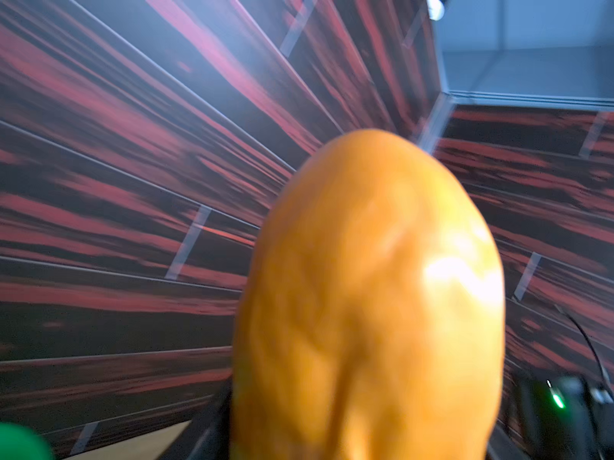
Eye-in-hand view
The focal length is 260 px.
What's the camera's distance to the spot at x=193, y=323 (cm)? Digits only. 43
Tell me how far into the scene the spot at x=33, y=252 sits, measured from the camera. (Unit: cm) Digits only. 28
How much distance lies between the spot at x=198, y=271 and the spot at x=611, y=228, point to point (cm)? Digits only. 77
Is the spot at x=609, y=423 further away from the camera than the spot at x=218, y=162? no
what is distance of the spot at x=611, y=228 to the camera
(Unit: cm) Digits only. 45
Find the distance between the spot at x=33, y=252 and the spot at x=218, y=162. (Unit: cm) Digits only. 20
